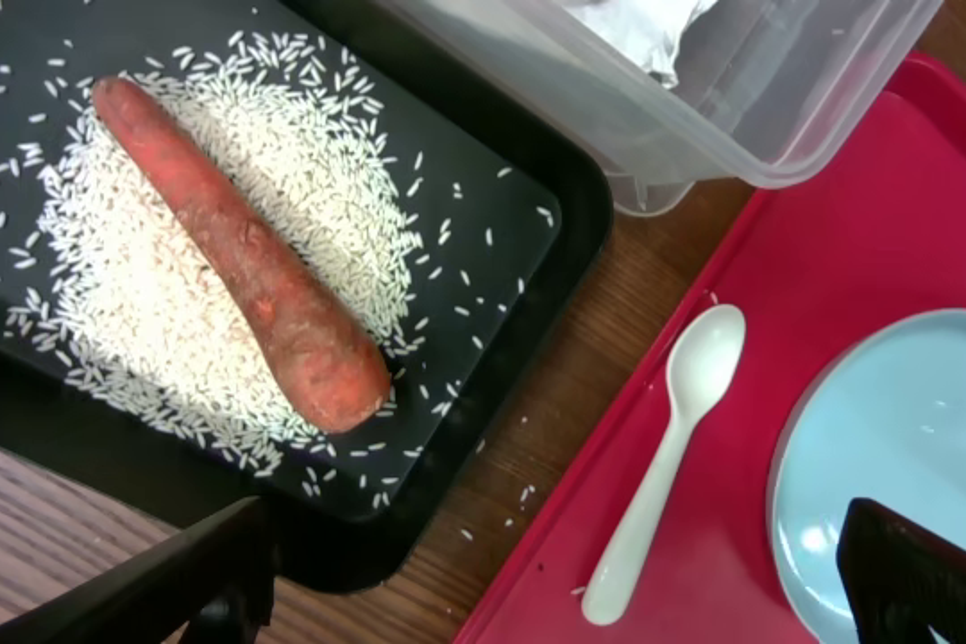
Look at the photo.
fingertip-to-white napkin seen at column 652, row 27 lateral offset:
right by 3.5 centimetres
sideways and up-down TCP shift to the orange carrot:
left by 11.1 centimetres, up by 0.7 centimetres
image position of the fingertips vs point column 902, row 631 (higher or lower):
higher
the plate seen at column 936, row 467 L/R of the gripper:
right
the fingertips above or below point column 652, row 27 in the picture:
below
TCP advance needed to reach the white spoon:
13.9 centimetres
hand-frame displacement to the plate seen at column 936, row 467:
right by 19.8 centimetres, down by 13.0 centimetres, forward by 17.0 centimetres
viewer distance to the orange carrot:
20.0 centimetres
